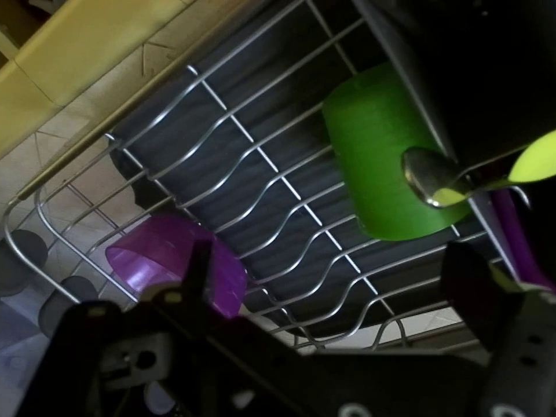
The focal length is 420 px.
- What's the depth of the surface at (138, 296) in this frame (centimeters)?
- 36.9cm
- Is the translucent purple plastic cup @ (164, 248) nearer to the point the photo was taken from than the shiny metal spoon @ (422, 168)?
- No
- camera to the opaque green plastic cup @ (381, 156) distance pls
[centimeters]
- 23.5cm
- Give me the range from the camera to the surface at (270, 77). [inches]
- 11.3in
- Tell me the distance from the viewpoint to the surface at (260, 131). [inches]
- 12.3in
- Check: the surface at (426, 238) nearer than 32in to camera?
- Yes
